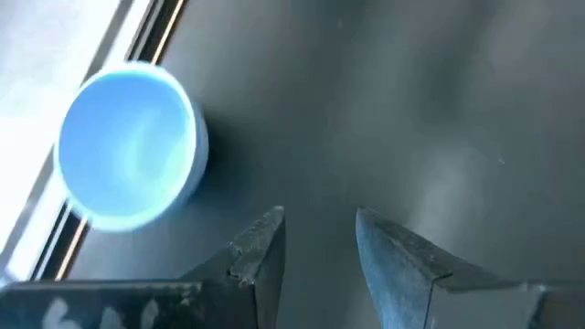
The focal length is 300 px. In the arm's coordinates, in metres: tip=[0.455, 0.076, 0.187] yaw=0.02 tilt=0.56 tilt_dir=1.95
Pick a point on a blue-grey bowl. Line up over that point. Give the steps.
Blue-grey bowl: pixel (128, 145)
Going straight down, the gripper lands at: (346, 218)
Error right in the image ≈ -0.232 m
Error up in the image ≈ 0.079 m
Image right, in the arm's axes = (cos(yaw), sin(yaw)) = (cos(0.02), sin(0.02)) = (1.000, 0.020)
Image up, in the arm's axes = (-sin(yaw), cos(yaw)) = (-0.020, 1.000)
Move = error right × image right + error up × image up = -0.232 × (1.000, 0.020) + 0.079 × (-0.020, 1.000) = (-0.234, 0.074) m
New position = tip + move = (0.455, 0.076) + (-0.234, 0.074) = (0.221, 0.150) m
Length of the move = √((-0.234)² + 0.074²) = 0.245 m
Lined up already (within 0.02 m)? 0.245 ≥ 0.02, so no
